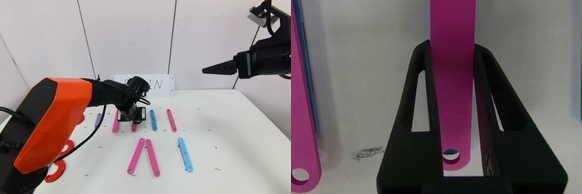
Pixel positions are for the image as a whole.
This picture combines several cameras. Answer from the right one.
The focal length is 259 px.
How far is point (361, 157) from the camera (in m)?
0.143
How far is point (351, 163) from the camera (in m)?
0.143
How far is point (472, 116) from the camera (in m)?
0.137
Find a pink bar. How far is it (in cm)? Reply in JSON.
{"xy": [452, 10], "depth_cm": 10.6}
